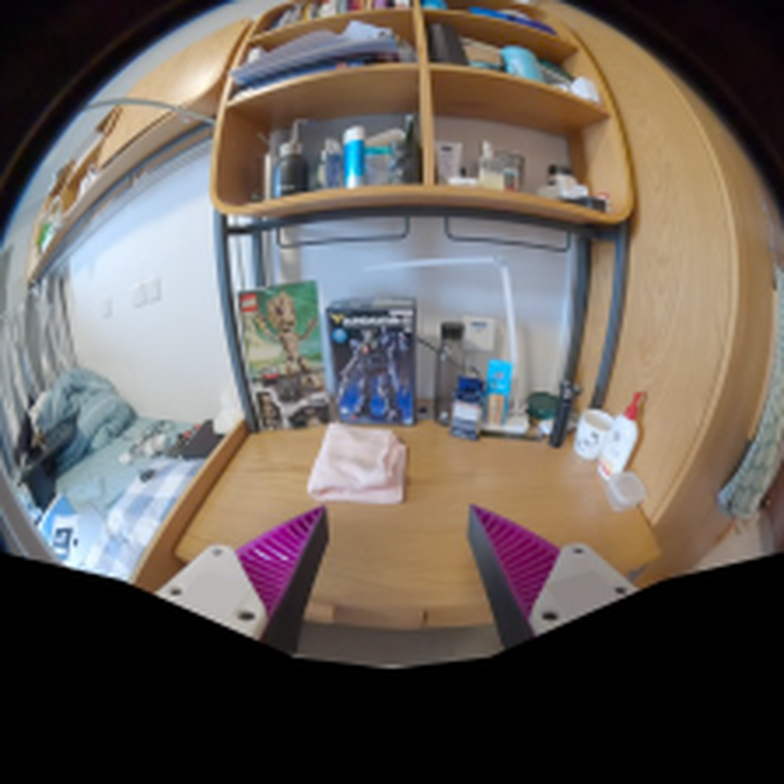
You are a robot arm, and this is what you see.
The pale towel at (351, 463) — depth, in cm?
57.4cm.
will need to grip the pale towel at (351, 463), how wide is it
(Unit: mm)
179mm.
